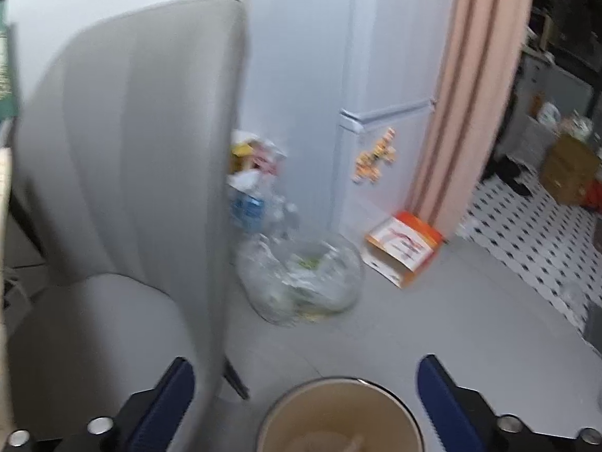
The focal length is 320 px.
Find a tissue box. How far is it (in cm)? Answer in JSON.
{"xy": [401, 247], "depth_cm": 111.7}
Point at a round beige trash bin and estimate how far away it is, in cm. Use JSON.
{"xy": [340, 447], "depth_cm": 60.1}
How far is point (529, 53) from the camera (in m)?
1.165
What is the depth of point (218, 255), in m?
0.327
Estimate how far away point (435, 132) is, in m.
1.001
